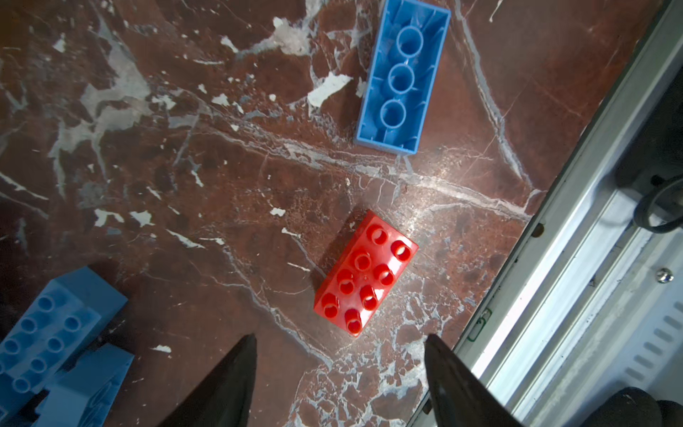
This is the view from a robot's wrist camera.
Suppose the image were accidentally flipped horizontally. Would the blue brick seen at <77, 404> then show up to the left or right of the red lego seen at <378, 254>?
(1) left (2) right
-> 2
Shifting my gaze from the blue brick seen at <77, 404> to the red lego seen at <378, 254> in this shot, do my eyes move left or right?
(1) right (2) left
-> 1
